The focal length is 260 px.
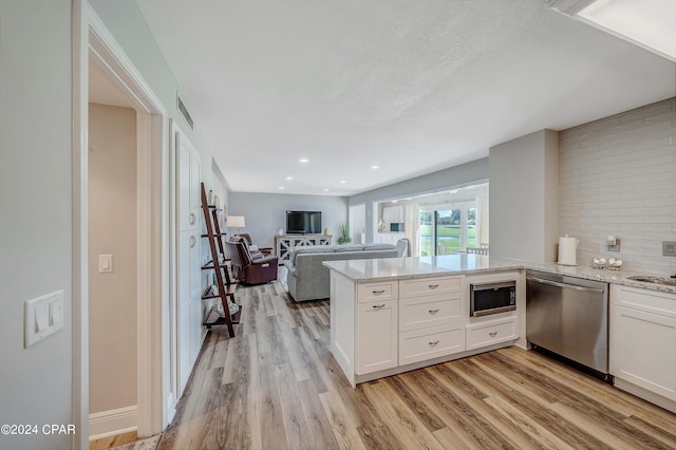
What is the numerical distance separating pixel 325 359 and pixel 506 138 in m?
3.44

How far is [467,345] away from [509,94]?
2357 millimetres

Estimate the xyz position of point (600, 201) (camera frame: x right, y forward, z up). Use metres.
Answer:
(2.82, 2.74, 0.26)

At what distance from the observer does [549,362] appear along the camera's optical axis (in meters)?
2.50

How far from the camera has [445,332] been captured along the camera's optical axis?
7.99 ft

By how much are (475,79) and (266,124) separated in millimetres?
2052

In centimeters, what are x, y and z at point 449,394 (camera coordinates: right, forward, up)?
(88, 203, -134)

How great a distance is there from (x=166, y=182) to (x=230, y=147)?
223 cm

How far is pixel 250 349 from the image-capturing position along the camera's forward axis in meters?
2.76

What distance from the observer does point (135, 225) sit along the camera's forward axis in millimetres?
1671

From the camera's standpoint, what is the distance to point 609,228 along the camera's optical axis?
2672 millimetres

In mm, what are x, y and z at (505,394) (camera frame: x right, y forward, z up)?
(1321, 2018, -1338)

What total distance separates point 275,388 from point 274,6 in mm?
2597

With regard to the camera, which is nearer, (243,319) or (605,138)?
(605,138)

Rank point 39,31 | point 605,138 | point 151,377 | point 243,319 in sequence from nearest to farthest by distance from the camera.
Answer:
point 39,31 → point 151,377 → point 605,138 → point 243,319

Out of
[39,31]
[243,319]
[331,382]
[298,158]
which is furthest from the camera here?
[298,158]

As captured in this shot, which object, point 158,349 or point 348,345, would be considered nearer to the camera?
point 158,349

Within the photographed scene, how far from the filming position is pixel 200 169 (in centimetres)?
274

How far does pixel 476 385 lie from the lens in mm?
2143

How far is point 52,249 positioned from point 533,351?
376 centimetres

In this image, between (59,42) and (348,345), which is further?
(348,345)

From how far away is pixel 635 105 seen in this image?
2393 millimetres

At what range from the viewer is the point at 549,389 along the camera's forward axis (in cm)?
209
